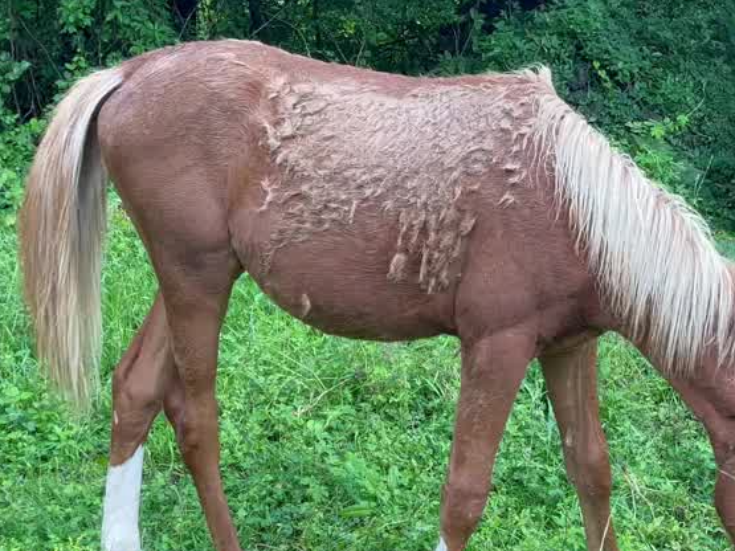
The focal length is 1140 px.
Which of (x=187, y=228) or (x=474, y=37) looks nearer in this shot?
(x=187, y=228)

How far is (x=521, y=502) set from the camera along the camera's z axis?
4111mm

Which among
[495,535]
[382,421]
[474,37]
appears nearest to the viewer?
[495,535]

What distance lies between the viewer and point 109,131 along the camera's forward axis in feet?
12.2

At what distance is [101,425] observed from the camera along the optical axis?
15.5ft

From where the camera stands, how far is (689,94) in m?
7.71

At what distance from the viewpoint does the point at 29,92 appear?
27.3 ft

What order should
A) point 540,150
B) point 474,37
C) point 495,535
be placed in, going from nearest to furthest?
point 540,150, point 495,535, point 474,37

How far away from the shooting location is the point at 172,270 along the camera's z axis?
367cm

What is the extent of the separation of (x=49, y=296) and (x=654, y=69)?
523cm

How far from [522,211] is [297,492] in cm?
156

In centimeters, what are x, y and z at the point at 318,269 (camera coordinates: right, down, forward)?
(-14, -2, 348)

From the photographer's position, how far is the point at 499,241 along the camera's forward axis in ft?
10.6

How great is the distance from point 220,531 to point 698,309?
1.64 meters

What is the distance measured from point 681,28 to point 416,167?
212 inches

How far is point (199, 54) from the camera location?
12.3 ft

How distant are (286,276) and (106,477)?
3.94ft

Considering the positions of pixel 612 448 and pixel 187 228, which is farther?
pixel 612 448

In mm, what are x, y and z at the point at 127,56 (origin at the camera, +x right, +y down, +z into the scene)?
(-1575, -1465, 8005)

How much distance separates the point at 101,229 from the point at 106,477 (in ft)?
2.96

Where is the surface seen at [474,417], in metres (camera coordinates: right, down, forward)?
(0.31, 0.41, 3.27)

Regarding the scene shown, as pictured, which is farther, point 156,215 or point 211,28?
point 211,28

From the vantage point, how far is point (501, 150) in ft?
10.7
